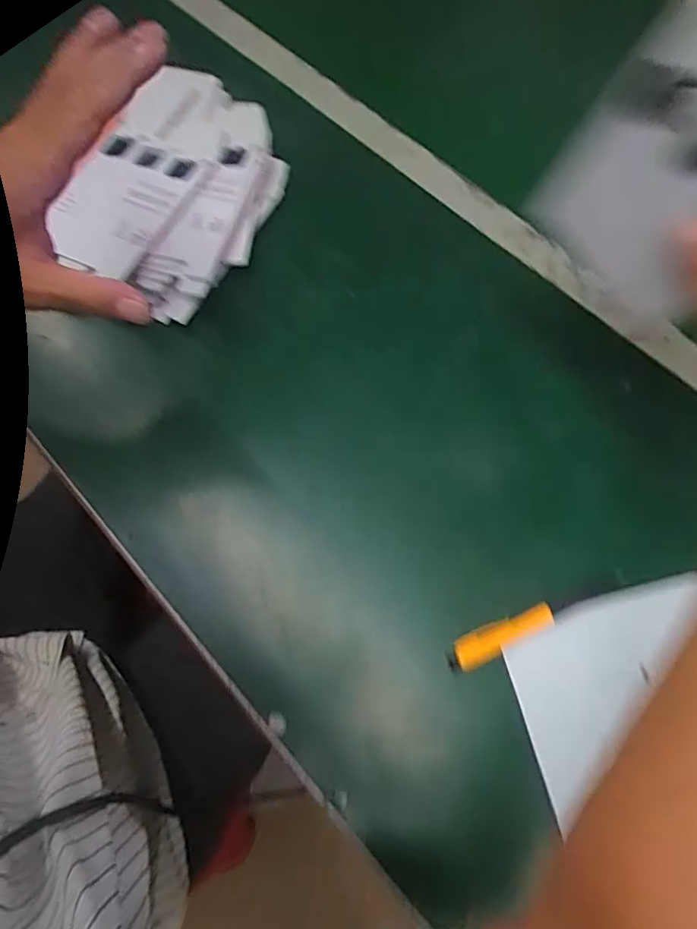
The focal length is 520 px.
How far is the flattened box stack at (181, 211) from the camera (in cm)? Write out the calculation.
Endpoints: (214, 75), (88, 273)
True span ≈ 20.2 cm
Apparent span = sqrt((214 - 88)^2 + (273 - 75)^2) = 235 px
Distance from the camera = focal length * true span / apparent span = 520 * 20.2 / 235 = 44.7 cm
